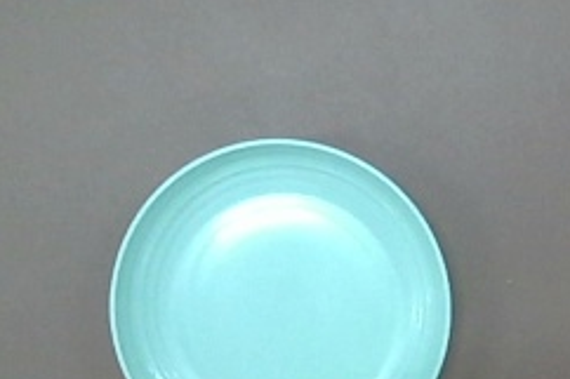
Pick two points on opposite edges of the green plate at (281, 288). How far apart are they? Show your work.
True size ≈ 19.7 cm
Edges: (111, 308), (451, 308)
Size in pixels = 451 - 111 = 340 px
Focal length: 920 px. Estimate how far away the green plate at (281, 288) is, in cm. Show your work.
Depth = focal length * true size / size in pixels = 920 * 19.7 / 340 = 53.3 cm
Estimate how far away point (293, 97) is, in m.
0.54
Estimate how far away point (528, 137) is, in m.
0.54
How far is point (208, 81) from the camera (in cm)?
53.8
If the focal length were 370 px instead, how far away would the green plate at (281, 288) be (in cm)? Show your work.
Depth = focal length * true size / size in pixels = 370 * 19.7 / 340 = 21.4 cm
